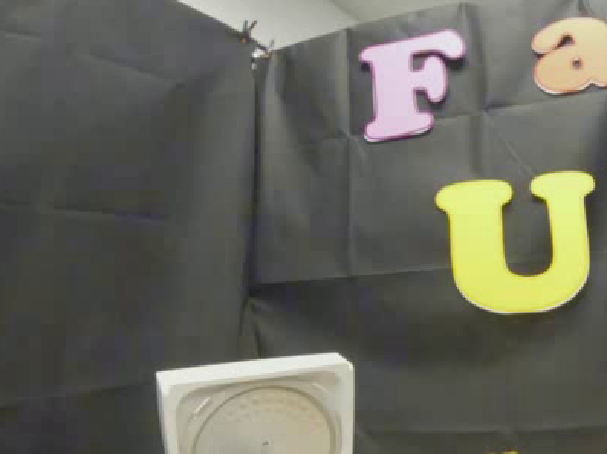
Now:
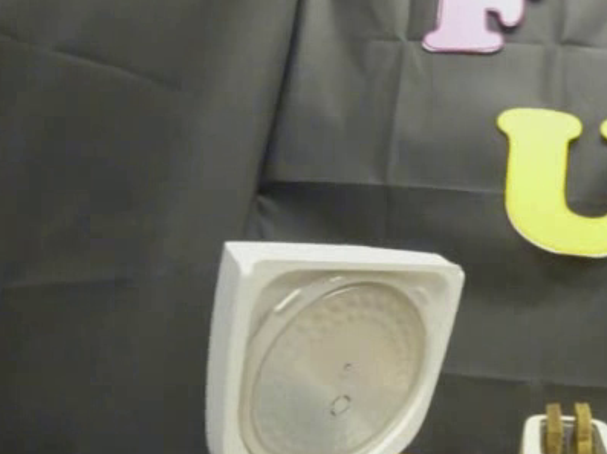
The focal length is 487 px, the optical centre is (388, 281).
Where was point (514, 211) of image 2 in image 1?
[461, 282]
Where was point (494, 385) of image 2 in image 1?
[476, 438]
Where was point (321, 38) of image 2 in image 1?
[281, 145]
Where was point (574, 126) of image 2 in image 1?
[504, 191]
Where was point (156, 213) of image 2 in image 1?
[162, 325]
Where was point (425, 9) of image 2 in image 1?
[363, 100]
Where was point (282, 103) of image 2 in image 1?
[258, 210]
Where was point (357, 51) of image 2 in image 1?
[310, 153]
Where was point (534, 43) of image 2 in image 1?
[460, 114]
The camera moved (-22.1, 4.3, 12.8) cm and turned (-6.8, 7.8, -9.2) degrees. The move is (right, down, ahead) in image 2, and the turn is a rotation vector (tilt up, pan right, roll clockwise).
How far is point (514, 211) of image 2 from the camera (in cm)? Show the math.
In image 1: (461, 282)
Lens distortion: too large to triangulate
Depth ≈ 92.7 cm
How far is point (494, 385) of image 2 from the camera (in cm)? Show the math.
In image 1: (476, 438)
Lens distortion: too large to triangulate
Depth ≈ 94.0 cm
